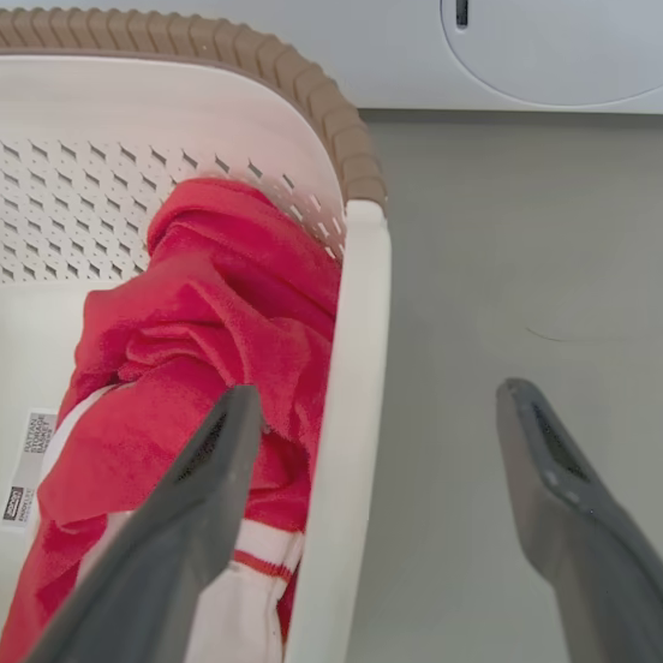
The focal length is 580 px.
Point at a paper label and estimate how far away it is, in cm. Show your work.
Pixel: (29, 453)
Edge pixels: (12, 527), (44, 410)
Apparent span = √((44 − 12)² + (527 − 410)²) = 121 px
True span ≈ 5.4 cm
Depth = focal length × true span / apparent span = 580 × 5.4 / 121 = 25.9 cm
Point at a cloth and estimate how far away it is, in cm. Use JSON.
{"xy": [221, 321], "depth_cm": 15.1}
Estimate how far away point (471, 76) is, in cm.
25.0
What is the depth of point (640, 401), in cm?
23.7
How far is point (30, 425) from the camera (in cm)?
27.6
